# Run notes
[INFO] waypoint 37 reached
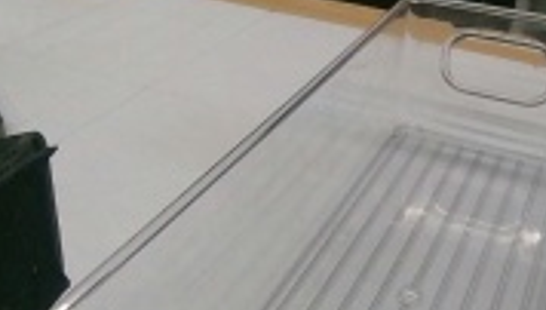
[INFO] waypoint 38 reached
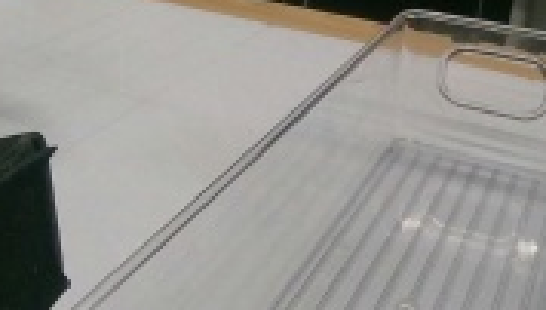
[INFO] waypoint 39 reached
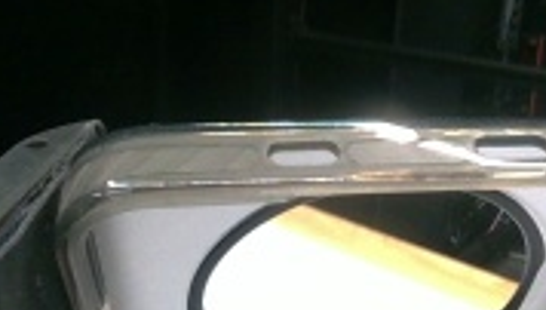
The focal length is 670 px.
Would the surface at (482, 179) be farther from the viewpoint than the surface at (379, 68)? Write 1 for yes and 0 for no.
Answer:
0
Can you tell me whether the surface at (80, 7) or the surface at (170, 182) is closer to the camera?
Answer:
the surface at (170, 182)
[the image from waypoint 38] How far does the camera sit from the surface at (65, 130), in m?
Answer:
0.372 metres
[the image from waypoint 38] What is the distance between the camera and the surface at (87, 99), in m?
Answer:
0.406 metres
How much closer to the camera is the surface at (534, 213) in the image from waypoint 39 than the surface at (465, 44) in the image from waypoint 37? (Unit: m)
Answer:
0.235 metres
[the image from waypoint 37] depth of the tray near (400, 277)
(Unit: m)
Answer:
0.256 metres
